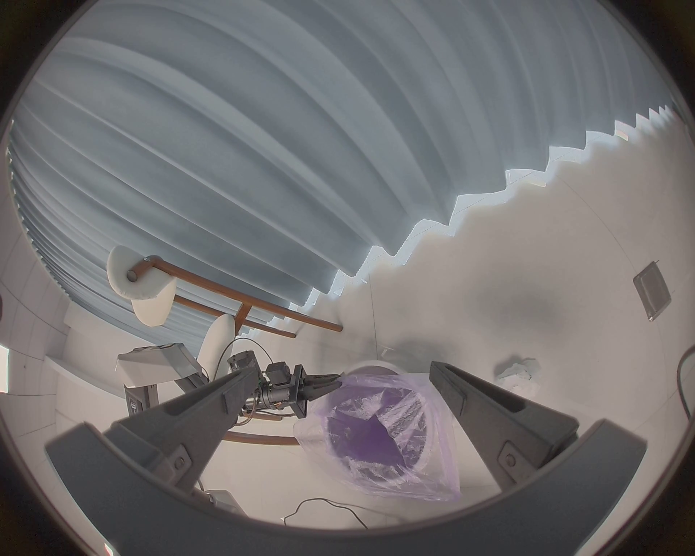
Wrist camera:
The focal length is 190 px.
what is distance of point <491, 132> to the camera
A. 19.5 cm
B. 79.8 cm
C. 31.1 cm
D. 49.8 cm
C.
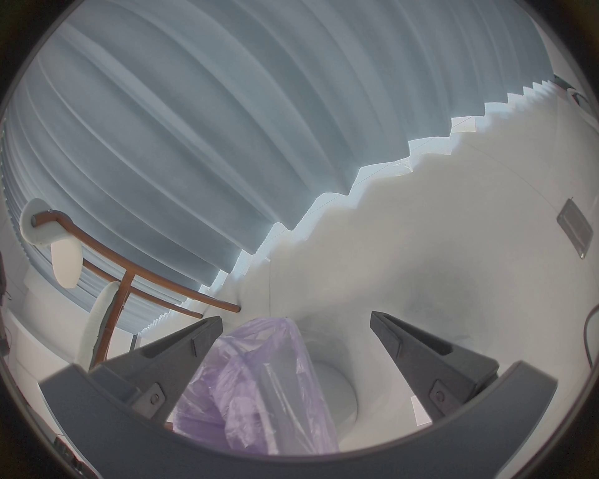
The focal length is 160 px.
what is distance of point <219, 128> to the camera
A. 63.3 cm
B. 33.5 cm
B.
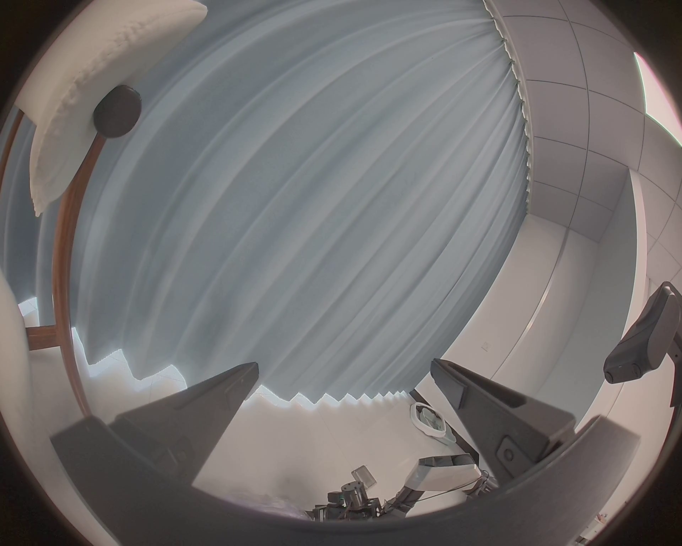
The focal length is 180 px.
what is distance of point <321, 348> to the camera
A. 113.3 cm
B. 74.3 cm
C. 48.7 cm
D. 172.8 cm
B.
